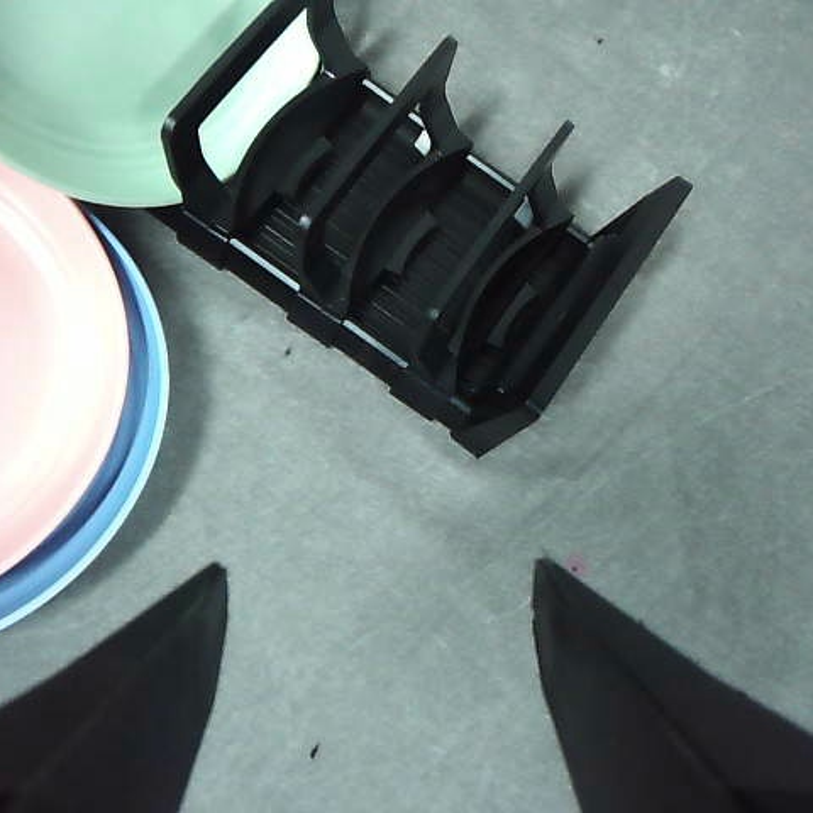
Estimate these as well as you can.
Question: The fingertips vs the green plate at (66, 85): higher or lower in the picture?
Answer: lower

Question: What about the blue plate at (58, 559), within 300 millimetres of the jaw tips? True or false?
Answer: true

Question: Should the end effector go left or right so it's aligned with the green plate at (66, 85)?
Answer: left

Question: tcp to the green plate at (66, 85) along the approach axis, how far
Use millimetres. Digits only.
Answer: 219

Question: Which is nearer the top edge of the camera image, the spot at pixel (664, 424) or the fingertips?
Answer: the spot at pixel (664, 424)

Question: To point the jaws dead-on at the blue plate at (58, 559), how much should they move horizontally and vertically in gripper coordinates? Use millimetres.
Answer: left: 119, down: 84

